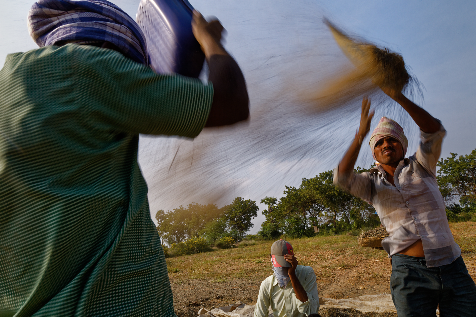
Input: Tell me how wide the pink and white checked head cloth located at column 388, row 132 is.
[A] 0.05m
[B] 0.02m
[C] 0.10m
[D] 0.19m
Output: [D]
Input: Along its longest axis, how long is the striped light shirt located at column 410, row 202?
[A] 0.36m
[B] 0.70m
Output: [B]
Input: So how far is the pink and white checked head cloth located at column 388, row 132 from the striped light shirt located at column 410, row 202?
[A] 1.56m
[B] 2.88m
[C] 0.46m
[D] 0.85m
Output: [C]
